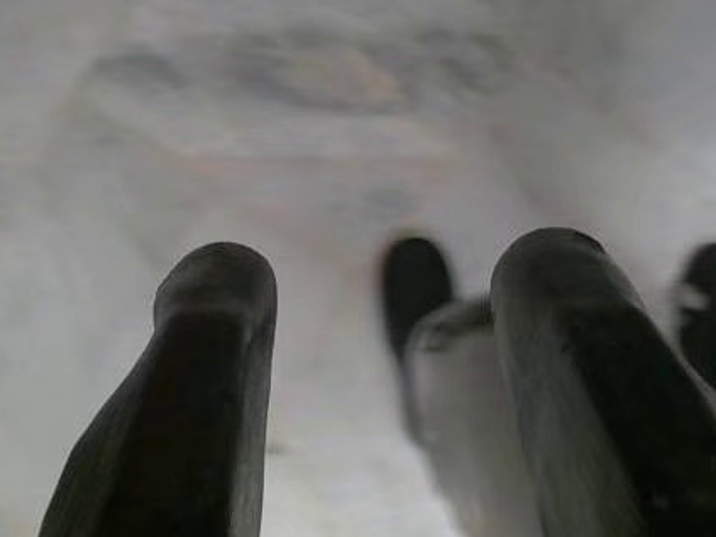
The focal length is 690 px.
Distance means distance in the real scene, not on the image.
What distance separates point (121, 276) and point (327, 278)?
18.2 cm

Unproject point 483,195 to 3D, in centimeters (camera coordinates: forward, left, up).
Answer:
(60.2, -10.9, 6.4)

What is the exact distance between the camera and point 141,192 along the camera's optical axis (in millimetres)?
598

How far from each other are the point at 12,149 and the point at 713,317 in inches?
24.64

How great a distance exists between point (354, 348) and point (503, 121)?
0.24 meters

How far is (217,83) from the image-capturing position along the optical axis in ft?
1.95

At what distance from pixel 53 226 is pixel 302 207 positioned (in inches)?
8.72

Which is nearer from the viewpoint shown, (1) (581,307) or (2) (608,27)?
(1) (581,307)

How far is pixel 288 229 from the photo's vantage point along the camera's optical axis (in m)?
0.60

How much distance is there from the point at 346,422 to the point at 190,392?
0.57 metres

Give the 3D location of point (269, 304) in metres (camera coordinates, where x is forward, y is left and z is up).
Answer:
(0.091, 0.012, -0.005)

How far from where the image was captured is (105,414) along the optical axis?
67 millimetres

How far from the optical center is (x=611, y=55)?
1.977 feet

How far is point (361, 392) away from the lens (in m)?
0.62

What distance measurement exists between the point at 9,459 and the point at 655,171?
2.064 ft

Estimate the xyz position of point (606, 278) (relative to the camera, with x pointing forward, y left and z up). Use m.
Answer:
(0.086, -0.031, -0.001)

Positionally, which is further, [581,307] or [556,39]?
[556,39]

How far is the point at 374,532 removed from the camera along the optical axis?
632 mm

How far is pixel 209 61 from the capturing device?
1.991ft

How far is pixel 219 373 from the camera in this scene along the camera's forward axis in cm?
6.9
